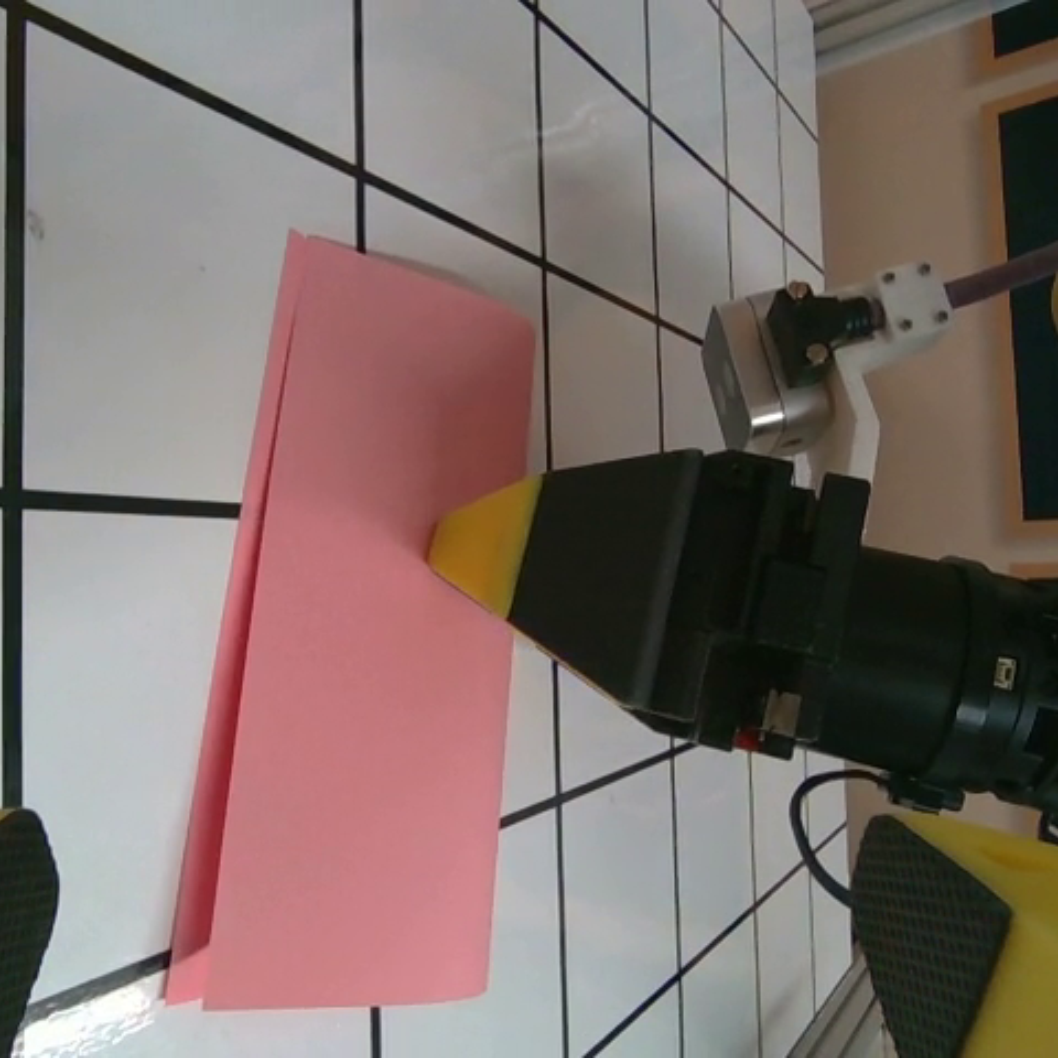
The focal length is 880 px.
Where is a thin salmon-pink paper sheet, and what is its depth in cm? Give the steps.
Location: (344, 810)
Edges: (324, 1007), (406, 266)
Size in the image = √((406 − 324)² + (1007 − 266)²) = 746 px
Real size ≈ 20.9 cm
Distance = focal length × real size / size in the image = 880 × 20.9 / 746 = 24.7 cm
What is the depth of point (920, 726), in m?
0.20
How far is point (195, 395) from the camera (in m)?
0.20
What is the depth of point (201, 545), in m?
0.20
